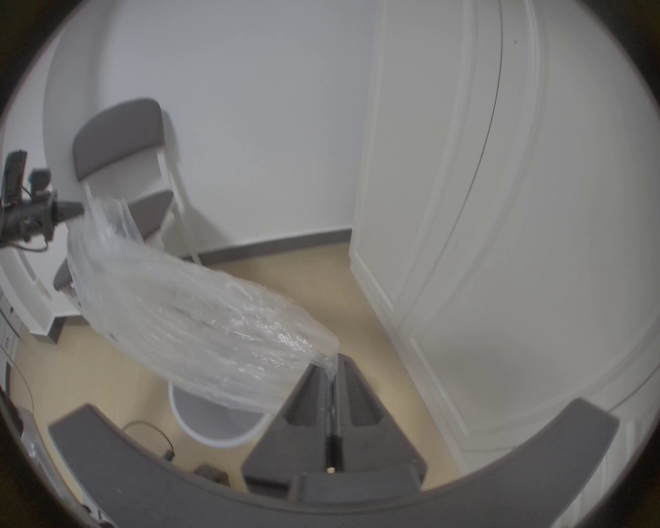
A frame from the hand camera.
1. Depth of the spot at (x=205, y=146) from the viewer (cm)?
49.1 cm from the camera.
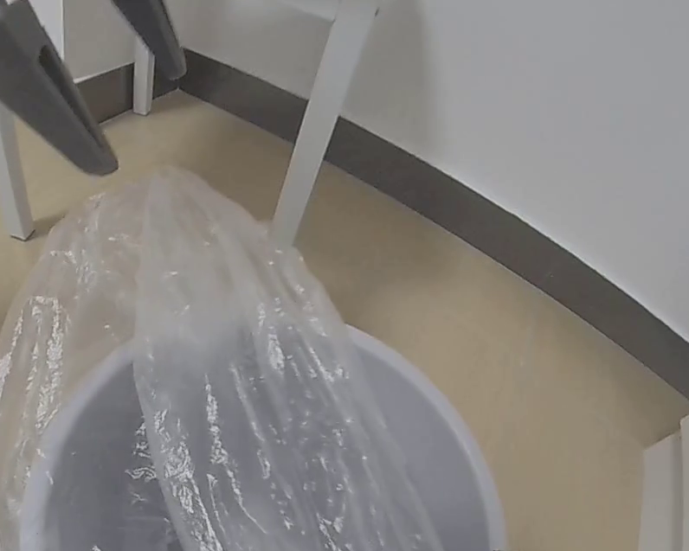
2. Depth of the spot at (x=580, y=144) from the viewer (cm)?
64.6 cm from the camera.
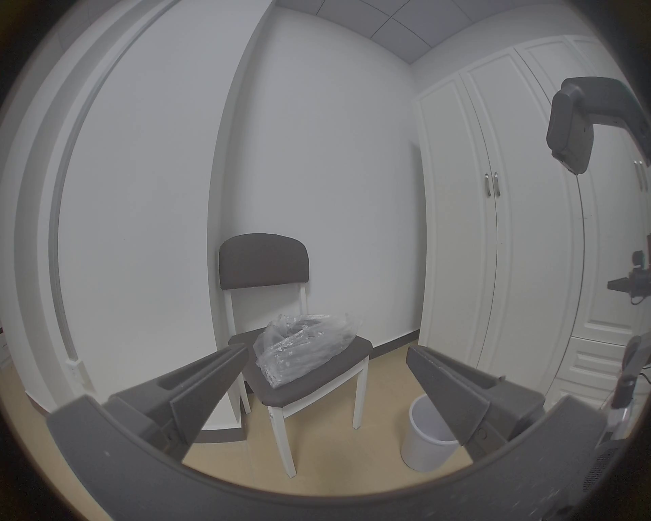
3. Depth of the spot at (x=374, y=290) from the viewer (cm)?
104.4 cm from the camera.
